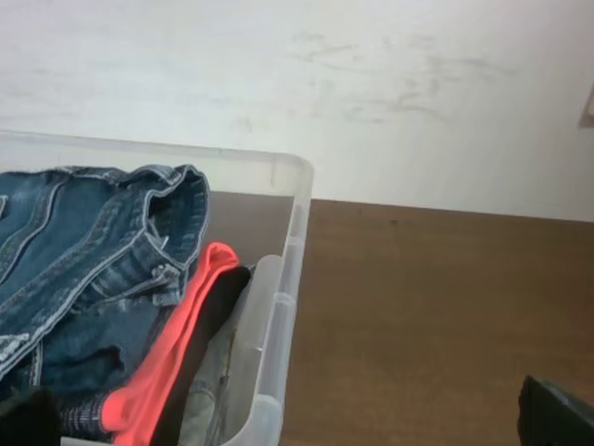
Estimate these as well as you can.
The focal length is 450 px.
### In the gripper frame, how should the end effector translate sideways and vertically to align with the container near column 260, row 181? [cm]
0.9 cm to the left / 3.0 cm down

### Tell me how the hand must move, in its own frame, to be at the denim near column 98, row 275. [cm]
8.8 cm to the left / 3.7 cm down / 12.8 cm forward

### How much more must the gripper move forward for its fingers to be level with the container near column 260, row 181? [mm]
275 mm

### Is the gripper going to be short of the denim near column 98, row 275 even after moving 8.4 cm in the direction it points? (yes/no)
yes

